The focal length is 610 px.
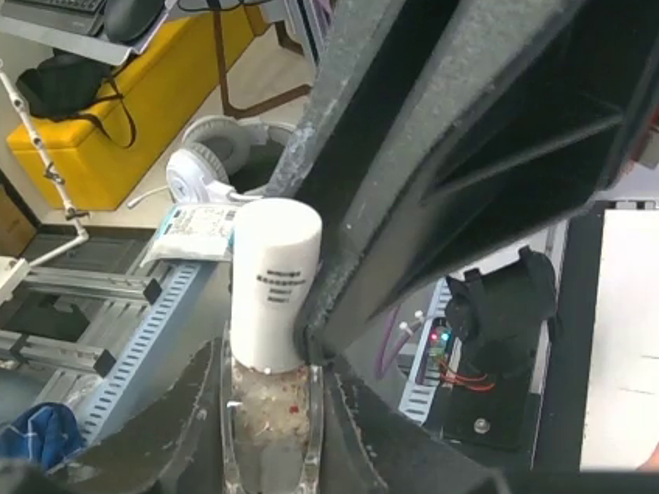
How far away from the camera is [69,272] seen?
0.89 m

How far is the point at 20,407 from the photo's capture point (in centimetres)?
79.7

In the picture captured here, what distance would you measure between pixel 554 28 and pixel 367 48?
30 mm

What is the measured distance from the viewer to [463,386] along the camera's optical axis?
60.0cm

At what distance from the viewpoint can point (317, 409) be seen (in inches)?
4.62

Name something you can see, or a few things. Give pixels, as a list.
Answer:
- slippery glass bottle (271, 454)

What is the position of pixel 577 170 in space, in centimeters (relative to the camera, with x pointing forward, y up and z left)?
(13.1, 1.6, -5.1)

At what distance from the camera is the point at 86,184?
2436mm

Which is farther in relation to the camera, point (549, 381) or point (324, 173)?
point (549, 381)

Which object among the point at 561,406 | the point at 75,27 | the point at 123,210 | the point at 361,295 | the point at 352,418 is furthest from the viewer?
the point at 123,210

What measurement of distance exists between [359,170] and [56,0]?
701 millimetres

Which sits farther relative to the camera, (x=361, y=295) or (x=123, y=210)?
(x=123, y=210)

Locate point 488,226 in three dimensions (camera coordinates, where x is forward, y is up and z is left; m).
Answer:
(0.133, 0.004, -0.034)

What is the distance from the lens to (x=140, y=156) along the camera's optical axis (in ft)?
8.59

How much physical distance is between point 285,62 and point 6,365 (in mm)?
2552

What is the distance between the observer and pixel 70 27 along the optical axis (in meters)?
0.64

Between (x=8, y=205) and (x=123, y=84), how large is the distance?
706 millimetres

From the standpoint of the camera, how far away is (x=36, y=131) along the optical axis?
7.472 feet
